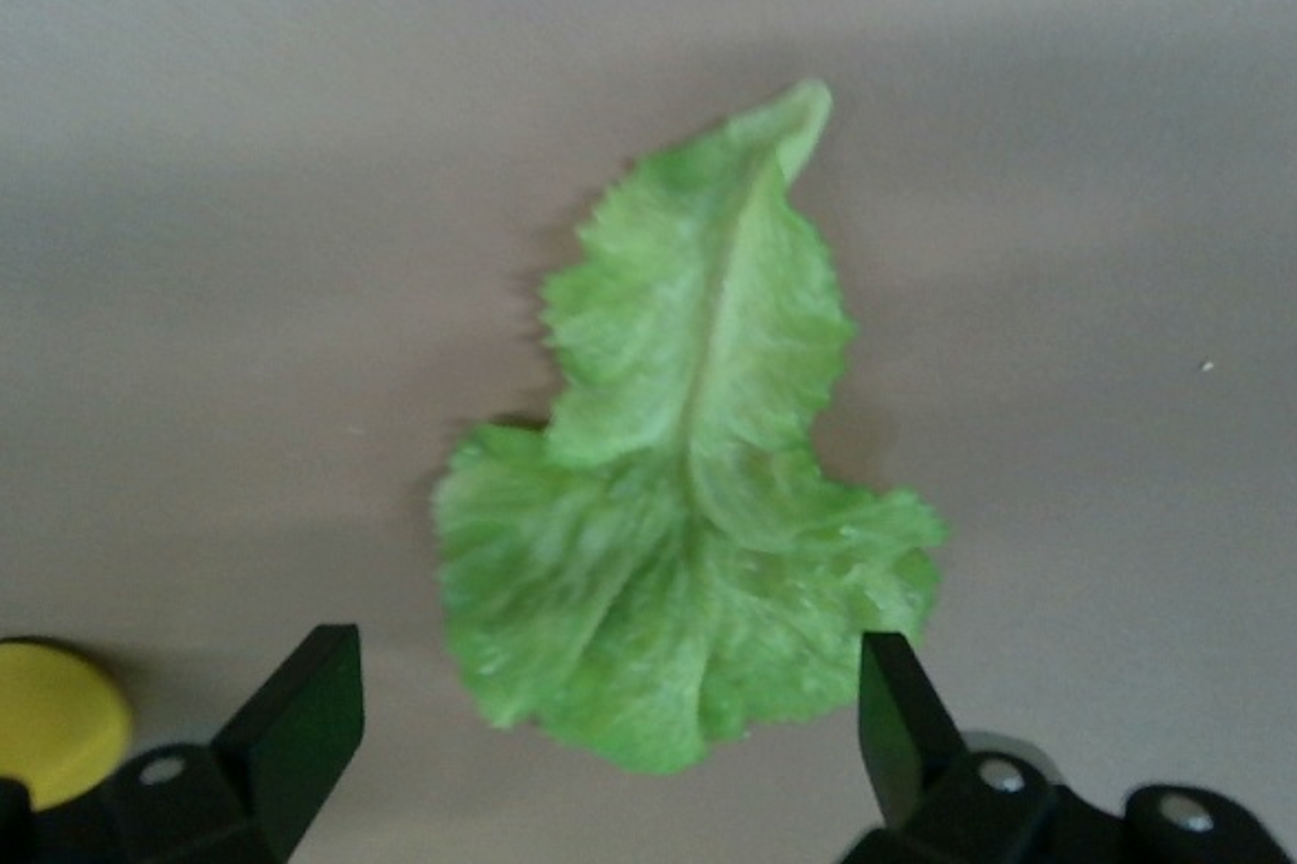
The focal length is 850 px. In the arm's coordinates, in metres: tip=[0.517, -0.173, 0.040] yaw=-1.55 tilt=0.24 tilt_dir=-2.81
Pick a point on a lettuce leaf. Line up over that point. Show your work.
Lettuce leaf: at (689, 480)
Going straight down, the gripper lands at: (613, 565)
Error right in the image ≈ 0.017 m
Error up in the image ≈ 0.020 m
Image right, in the arm's axes = (cos(yaw), sin(yaw)) = (cos(-1.55), sin(-1.55)) = (0.021, -1.000)
Image up, in the arm's axes = (-sin(yaw), cos(yaw)) = (1.000, 0.021)
Move = error right · image right + error up · image up = 0.017 · (0.021, -1.000) + 0.020 · (1.000, 0.021) = (0.020, -0.017) m
New position = tip + move = (0.517, -0.173) + (0.020, -0.017) = (0.537, -0.190) m
Length of the move = √(0.020² + (-0.017)²) = 0.026 m
Lined up to begin with (within 0.02 m)? 0.026 ≥ 0.02, so no
